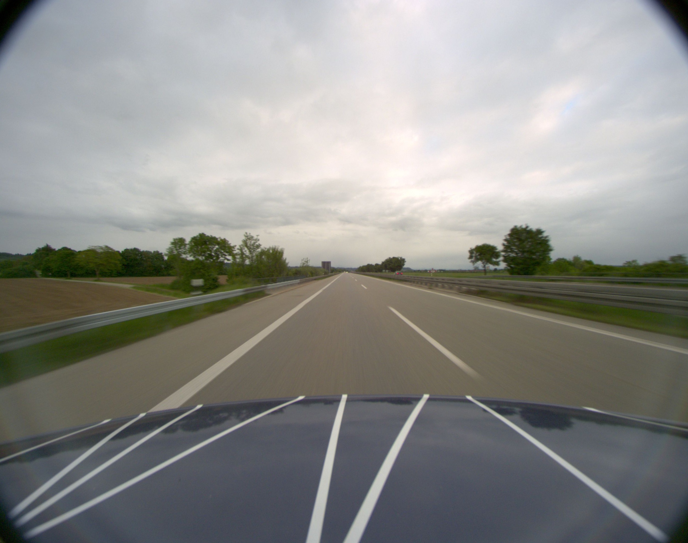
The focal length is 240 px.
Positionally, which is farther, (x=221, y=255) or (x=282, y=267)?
(x=221, y=255)

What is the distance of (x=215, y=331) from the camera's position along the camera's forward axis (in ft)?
23.4

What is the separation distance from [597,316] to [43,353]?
13.8 metres

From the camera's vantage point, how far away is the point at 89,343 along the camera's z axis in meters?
5.37

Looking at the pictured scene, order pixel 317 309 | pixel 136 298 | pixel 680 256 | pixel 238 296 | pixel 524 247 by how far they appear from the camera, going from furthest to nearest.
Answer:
pixel 680 256
pixel 524 247
pixel 136 298
pixel 238 296
pixel 317 309

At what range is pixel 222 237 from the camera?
5700cm

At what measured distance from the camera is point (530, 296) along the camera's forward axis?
9298mm

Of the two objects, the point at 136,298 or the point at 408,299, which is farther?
the point at 136,298

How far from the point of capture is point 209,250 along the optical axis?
5218cm

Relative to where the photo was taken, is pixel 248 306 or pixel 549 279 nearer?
pixel 248 306

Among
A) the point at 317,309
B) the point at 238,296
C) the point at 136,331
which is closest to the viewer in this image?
the point at 136,331

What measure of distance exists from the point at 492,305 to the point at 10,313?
3792cm

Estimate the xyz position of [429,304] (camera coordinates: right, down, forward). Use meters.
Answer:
(3.93, 1.40, 11.29)

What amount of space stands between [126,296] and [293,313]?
3736cm

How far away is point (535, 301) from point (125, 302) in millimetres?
39275

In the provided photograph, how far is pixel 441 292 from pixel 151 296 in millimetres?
39335

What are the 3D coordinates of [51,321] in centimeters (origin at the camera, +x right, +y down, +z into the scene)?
(-2289, 371, 1885)

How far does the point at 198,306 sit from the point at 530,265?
50.8m

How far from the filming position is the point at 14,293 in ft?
130

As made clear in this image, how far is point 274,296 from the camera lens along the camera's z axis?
55.6 ft

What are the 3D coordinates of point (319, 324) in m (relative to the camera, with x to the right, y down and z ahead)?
(-0.82, 1.59, 7.61)

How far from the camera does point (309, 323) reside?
7935 mm

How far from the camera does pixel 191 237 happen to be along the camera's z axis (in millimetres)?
51966
